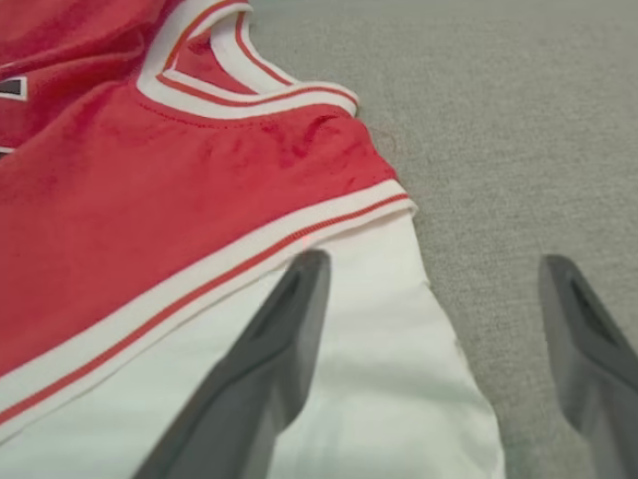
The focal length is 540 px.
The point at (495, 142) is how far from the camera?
about 21.6 cm
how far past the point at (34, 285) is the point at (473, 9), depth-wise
about 13.3 cm
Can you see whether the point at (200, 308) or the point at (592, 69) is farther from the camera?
the point at (592, 69)
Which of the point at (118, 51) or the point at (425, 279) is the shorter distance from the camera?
the point at (425, 279)
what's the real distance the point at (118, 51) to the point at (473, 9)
about 20.0 cm
